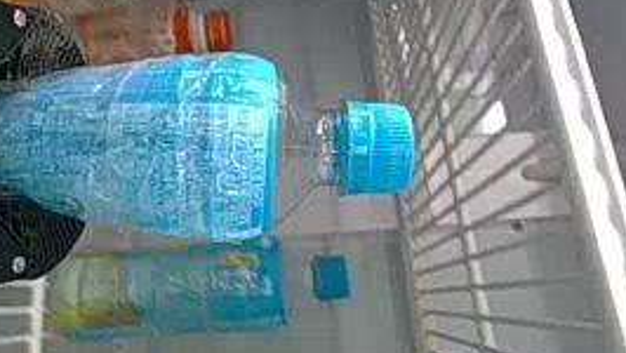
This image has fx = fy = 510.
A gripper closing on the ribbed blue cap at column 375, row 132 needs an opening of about 2.4 cm.
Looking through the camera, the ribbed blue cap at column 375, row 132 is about 15.3 cm away.
